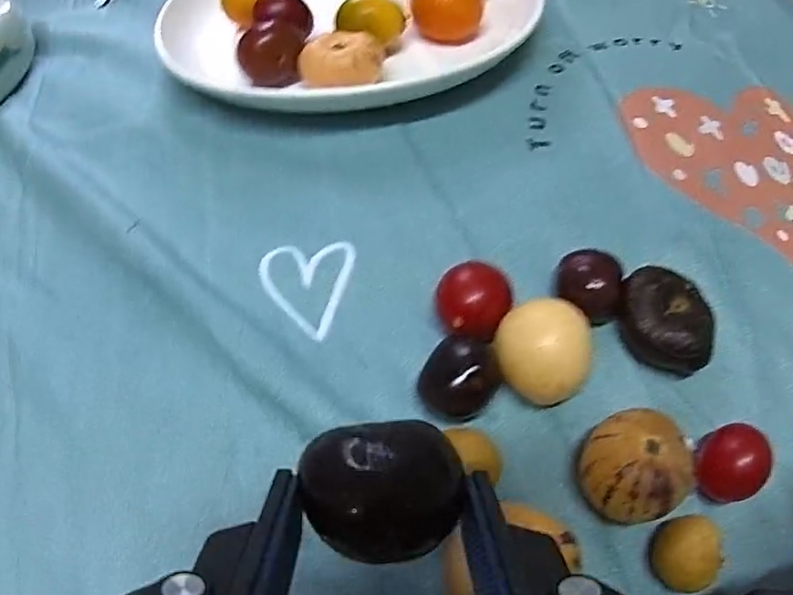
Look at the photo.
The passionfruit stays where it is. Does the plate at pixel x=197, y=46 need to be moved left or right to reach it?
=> right
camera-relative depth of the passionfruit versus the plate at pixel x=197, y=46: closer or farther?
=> closer
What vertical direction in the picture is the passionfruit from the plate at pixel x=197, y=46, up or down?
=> down
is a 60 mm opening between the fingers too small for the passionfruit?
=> no
